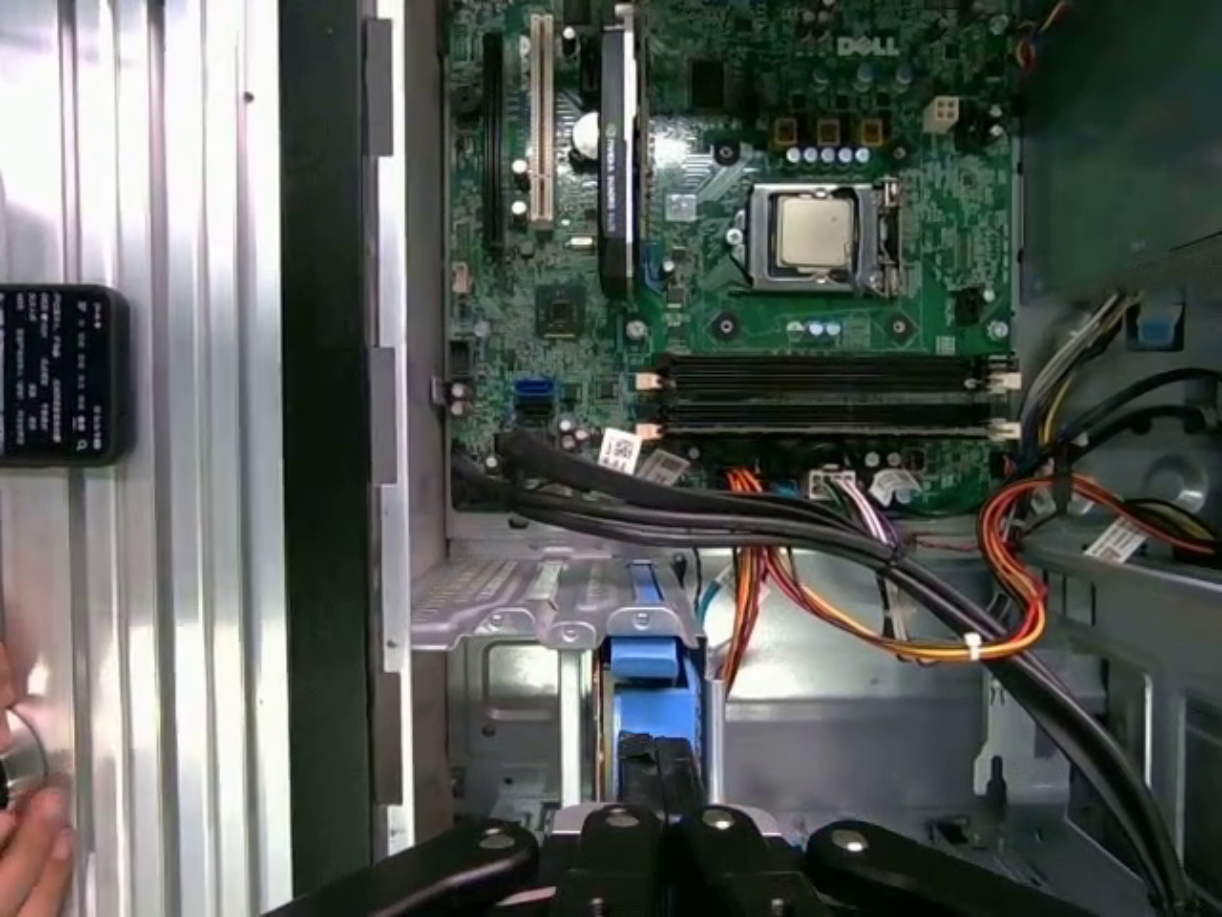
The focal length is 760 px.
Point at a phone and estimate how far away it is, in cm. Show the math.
Position in the image: (65, 390)
Opposite edges: (65, 285), (65, 465)
Span in pixels = 465 - 285 = 180 px
Real span ≈ 7.8 cm
Depth = focal length · real span / span in pixels = 760 · 7.8 / 180 = 32.9 cm
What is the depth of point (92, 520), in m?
0.344
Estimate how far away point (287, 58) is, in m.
0.167
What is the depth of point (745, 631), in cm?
27.5
